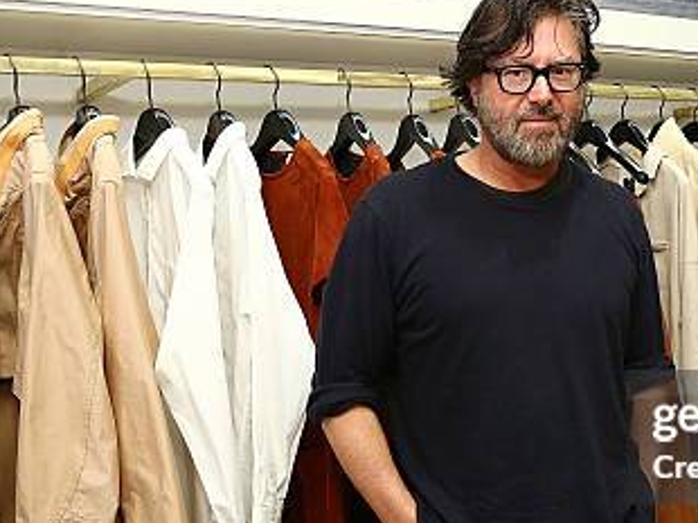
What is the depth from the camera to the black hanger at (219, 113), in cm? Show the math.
Opposite edges: (218, 66), (205, 159)
True size parallel to the image plane ≈ 15.8 cm
Size in pixels = √((218 − 205)² + (159 − 66)²) = 94 px
Focal length ≈ 1120 px
Distance = focal length × true size / size in pixels = 1120 × 15.8 / 94 = 188.3 cm
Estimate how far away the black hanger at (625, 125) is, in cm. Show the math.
Opposite edges: (622, 87), (647, 148)
True size parallel to the image plane ≈ 14.1 cm
Size in pixels = √((647 − 622)² + (148 − 87)²) = 66 px
Distance = focal length × true size / size in pixels = 1120 × 14.1 / 66 = 239.3 cm
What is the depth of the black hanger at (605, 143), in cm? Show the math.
Opposite edges: (585, 110), (648, 181)
True size parallel to the image plane ≈ 19.0 cm
Size in pixels = √((648 − 585)² + (181 − 110)²) = 95 px
Distance = focal length × true size / size in pixels = 1120 × 19.0 / 95 = 224.0 cm
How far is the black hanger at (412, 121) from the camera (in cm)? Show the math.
Opposite edges: (402, 73), (431, 160)
True size parallel to the image plane ≈ 16.4 cm
Size in pixels = √((431 − 402)² + (160 − 73)²) = 92 px
Distance = focal length × true size / size in pixels = 1120 × 16.4 / 92 = 199.7 cm
